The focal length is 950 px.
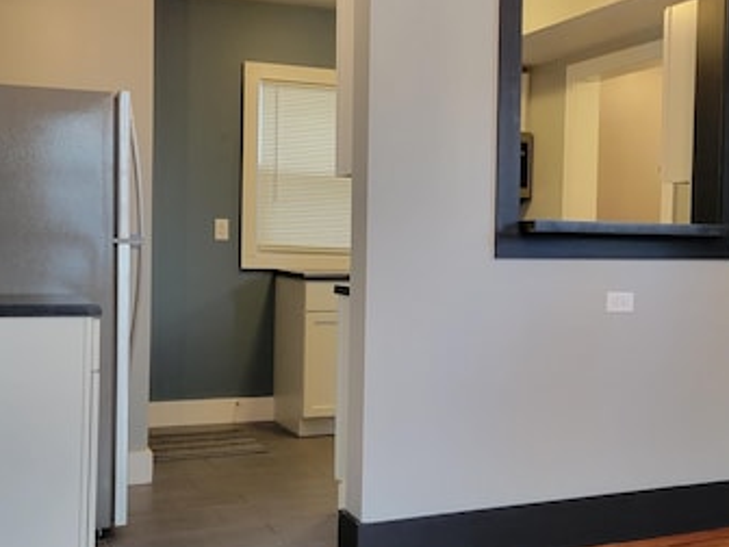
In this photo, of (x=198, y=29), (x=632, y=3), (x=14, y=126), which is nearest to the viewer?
(x=14, y=126)

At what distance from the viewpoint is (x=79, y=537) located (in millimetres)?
2916

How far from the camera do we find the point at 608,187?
696 centimetres

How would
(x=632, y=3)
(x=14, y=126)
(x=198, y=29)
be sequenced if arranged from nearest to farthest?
(x=14, y=126) < (x=632, y=3) < (x=198, y=29)

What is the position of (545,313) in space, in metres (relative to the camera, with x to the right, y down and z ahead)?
(0.65, 0.14, 3.35)

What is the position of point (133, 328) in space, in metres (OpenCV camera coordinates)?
(-0.95, 0.23, 4.05)

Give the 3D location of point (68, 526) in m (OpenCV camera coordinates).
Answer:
(-0.87, 0.75, 2.90)

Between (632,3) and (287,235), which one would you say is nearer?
(632,3)

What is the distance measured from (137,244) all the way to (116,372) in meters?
0.48

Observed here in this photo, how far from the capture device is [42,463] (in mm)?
2868

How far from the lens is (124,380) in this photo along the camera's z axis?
3.57 m

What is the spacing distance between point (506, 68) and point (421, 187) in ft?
1.69

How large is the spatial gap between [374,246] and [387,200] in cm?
16

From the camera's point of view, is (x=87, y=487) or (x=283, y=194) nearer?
(x=87, y=487)

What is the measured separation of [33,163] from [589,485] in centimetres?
228

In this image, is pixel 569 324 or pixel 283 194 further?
pixel 283 194

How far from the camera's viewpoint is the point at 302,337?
207 inches

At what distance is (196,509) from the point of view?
3882mm

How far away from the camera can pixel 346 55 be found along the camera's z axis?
353cm

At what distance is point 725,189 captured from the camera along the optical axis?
141 inches

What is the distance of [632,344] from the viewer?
347cm

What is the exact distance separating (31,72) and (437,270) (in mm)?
2151

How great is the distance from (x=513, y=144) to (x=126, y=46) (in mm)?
1980
